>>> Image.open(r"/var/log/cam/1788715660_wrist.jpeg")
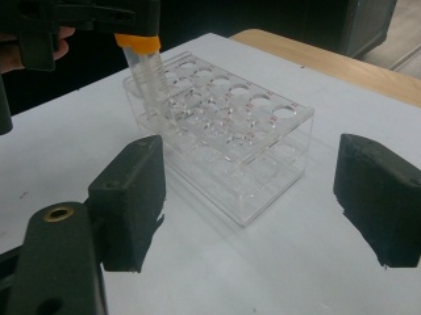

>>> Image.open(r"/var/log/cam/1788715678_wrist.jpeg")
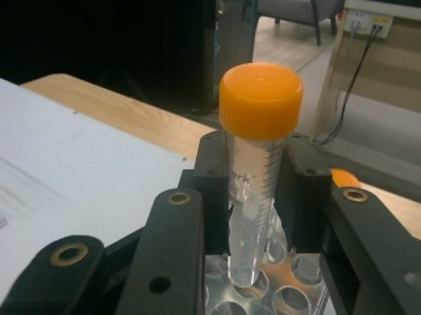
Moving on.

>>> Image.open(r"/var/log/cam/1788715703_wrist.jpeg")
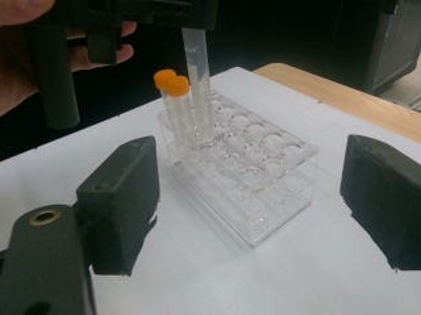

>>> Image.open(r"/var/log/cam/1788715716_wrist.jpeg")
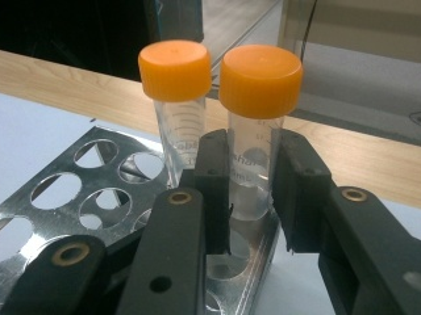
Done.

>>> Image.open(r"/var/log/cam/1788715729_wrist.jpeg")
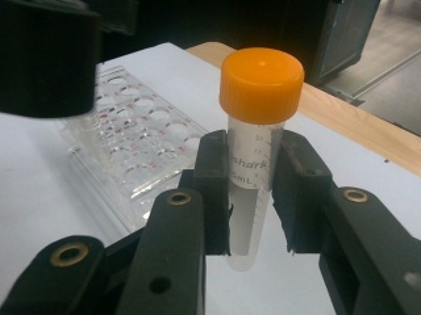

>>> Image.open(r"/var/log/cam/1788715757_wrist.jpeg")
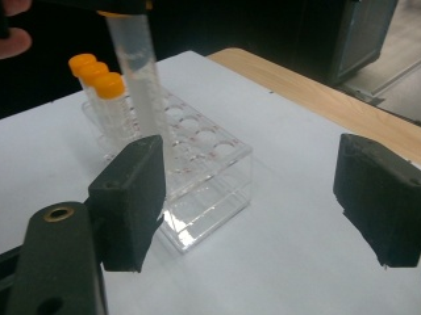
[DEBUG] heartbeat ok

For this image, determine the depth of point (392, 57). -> 195.4 cm
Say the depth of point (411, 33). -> 224.7 cm
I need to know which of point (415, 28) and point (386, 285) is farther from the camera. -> Point (415, 28)
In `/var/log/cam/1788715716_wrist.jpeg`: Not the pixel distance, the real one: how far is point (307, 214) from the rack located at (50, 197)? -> 19.2 cm
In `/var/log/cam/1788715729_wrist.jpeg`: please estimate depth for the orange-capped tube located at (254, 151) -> 7.3 cm
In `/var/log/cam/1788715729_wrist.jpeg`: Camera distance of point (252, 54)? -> 6.8 cm
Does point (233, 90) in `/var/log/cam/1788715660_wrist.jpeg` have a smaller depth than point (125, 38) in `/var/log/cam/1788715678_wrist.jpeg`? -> Yes
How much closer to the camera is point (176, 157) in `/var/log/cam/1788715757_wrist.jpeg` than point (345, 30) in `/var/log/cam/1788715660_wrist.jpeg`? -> 106.9 cm
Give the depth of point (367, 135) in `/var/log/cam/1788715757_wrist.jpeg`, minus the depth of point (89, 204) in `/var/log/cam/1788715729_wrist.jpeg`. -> 9.8 cm
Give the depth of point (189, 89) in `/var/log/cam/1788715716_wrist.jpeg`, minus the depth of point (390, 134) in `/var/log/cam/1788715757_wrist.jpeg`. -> -27.7 cm
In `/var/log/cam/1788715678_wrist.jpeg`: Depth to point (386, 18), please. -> 107.1 cm
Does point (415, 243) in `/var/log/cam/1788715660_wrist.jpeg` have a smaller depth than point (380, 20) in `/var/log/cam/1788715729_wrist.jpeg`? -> Yes
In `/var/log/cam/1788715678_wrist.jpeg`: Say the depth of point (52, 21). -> 123.9 cm
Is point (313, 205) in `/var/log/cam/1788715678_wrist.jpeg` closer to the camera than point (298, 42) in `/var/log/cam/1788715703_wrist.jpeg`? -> Yes
